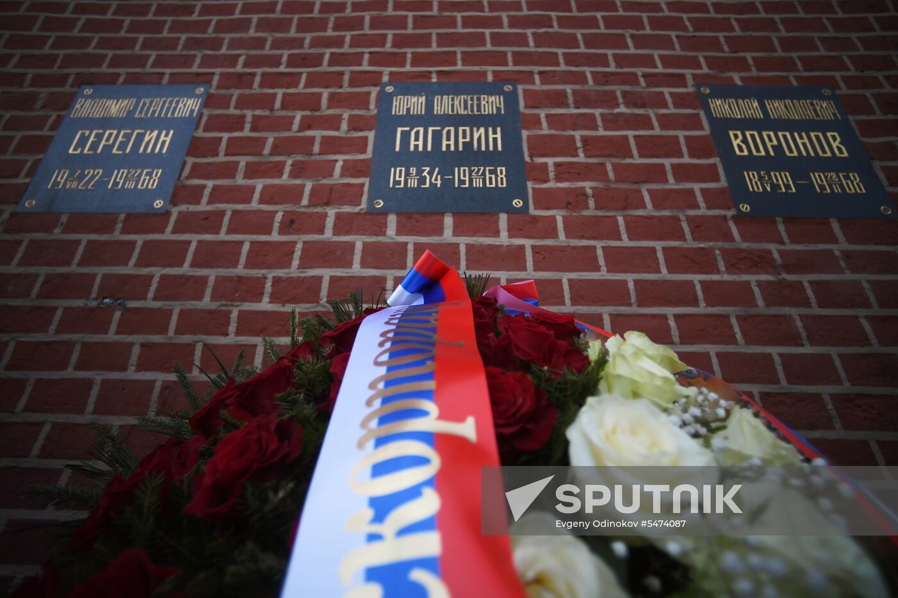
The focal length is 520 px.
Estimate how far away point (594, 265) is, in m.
1.858
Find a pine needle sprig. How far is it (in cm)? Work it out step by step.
Position in the image: (65, 497)
Edges: (24, 493), (99, 499)
Span in pixels = √((99 − 24)² + (499 − 493)²) = 75 px
Actual span ≈ 13.4 cm
Distance from the camera = focal length × actual span ÷ span in pixels = 520 × 13.4 ÷ 75 = 92.9 cm
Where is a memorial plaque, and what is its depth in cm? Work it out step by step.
Position in the image: (118, 149)
Edges: (19, 210), (208, 88)
Span in pixels = √((208 − 19)² + (210 − 88)²) = 225 px
Actual span ≈ 88.0 cm
Distance from the camera = focal length × actual span ÷ span in pixels = 520 × 88.0 ÷ 225 = 203.4 cm
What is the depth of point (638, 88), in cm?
217.7
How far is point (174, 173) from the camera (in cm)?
202.4
